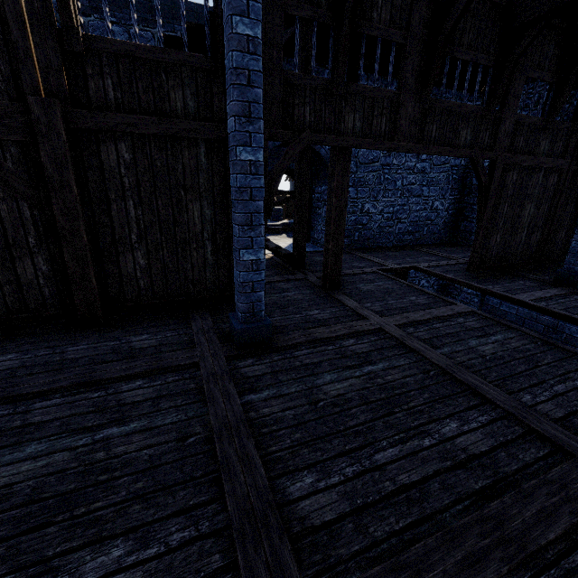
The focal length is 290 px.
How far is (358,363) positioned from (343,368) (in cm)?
28

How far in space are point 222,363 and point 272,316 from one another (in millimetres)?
1676

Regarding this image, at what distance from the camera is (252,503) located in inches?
84.0

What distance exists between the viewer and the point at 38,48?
11.9 ft

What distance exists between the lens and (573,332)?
553 cm

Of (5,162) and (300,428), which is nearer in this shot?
(300,428)

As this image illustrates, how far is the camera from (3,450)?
2.54 m

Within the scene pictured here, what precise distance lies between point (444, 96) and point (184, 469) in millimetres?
13917

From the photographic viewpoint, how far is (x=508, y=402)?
3.23m

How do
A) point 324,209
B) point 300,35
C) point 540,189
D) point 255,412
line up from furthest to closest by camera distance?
point 324,209 > point 540,189 > point 300,35 > point 255,412

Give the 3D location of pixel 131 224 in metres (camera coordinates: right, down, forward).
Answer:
(-2.53, -1.04, 4.64)

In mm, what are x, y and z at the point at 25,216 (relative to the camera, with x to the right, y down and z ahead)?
(-3747, -1035, 4113)

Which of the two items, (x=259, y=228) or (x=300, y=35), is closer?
(x=259, y=228)

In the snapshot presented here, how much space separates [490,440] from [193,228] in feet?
16.1

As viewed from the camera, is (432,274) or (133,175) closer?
(133,175)

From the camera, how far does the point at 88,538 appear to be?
1922 millimetres

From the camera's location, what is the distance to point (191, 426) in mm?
2836

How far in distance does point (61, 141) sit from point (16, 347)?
295 cm

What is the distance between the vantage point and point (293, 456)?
2.55 m

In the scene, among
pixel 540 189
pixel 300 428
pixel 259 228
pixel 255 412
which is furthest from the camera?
pixel 540 189

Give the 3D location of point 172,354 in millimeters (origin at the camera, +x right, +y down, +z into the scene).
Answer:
(-1609, 901, 3977)

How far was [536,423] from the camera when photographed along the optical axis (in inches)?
116

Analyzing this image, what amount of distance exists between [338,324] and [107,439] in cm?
351
